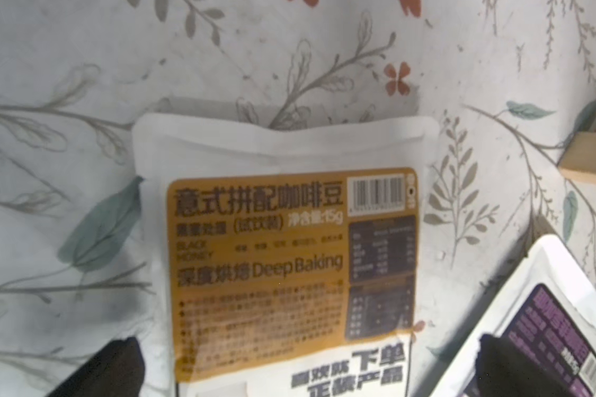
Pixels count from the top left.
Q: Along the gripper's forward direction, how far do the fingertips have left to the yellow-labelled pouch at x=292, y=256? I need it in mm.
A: 20 millimetres
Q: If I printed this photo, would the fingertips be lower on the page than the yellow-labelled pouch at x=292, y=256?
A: yes
